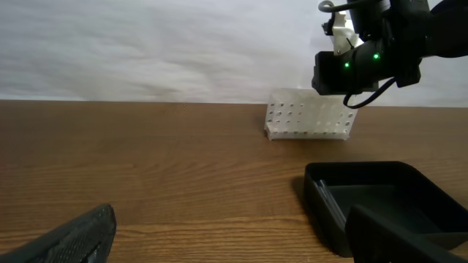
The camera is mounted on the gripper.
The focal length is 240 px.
Where's the rack at <307, 116> relative to the claw, left or right? Answer in a sentence.
=> Relative to the end effector, the rack at <307, 116> falls on the right.
Distance from the end of the fingers to the tray at <359, 169>, please. In centimetres, please. Answer in a sentence.
=> The Euclidean distance from the gripper fingertips to the tray at <359, 169> is 34.1 cm.
Quick check: fingertips to the rack at <307, 116>, along the approach axis, how far (centimetres)? Answer in a sentence.
=> Ignoring sideways offset, the rack at <307, 116> is ahead of the fingertips along the approach axis by 37.2 cm.
